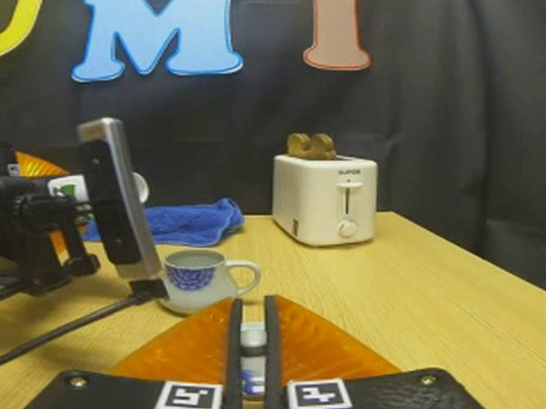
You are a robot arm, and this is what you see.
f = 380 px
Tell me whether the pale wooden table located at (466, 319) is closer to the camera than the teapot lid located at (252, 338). no
